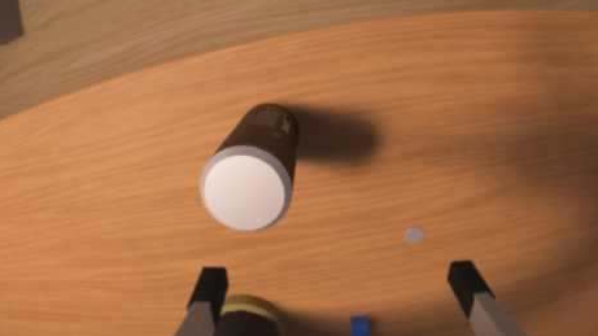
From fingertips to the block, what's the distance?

30.2 centimeters

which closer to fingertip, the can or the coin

The can

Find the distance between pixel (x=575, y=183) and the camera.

33.9 centimeters

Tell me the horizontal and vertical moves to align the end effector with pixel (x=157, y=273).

Left 18.3 centimeters, then down 16.3 centimeters

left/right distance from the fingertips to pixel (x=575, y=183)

Right 29.1 centimeters

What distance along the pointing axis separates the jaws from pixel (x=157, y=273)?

21.8 centimeters

